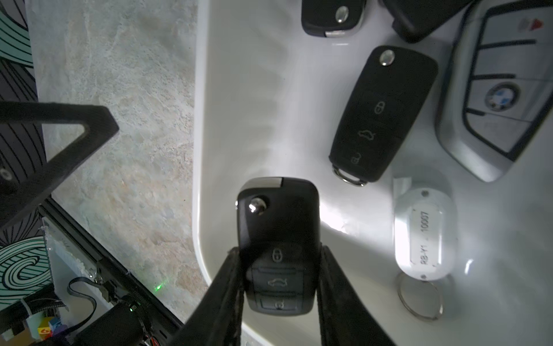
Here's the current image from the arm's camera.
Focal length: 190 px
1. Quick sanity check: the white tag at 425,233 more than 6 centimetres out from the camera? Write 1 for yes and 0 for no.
1
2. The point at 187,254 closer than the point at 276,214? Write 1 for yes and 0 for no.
0
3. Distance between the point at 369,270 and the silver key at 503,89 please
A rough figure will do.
11 centimetres.
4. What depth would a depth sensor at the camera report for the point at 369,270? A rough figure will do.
13 centimetres.
